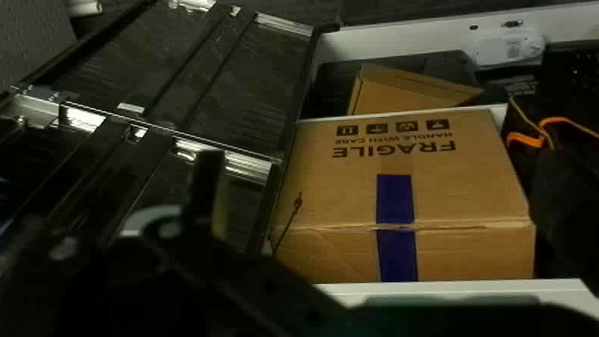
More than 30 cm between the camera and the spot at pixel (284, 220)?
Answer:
yes
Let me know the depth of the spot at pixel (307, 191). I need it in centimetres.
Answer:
81.1 cm
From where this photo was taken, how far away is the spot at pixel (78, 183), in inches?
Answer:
27.3 in
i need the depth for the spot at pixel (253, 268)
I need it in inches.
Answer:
3.7 in
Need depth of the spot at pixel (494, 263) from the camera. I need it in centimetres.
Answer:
71.3 cm
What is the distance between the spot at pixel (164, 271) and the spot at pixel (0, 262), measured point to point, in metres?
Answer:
0.539 m
